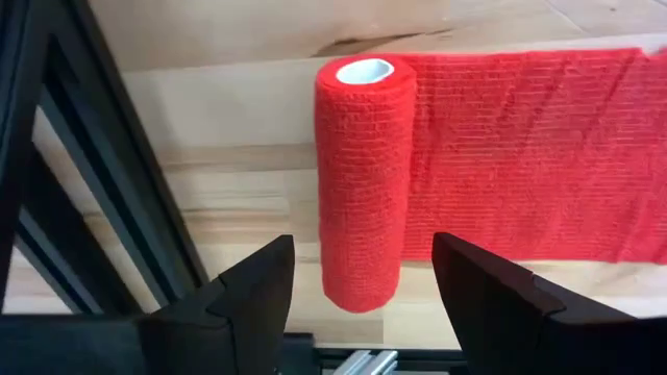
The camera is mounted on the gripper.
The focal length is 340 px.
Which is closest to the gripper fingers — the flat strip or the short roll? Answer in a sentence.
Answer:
It's the short roll.
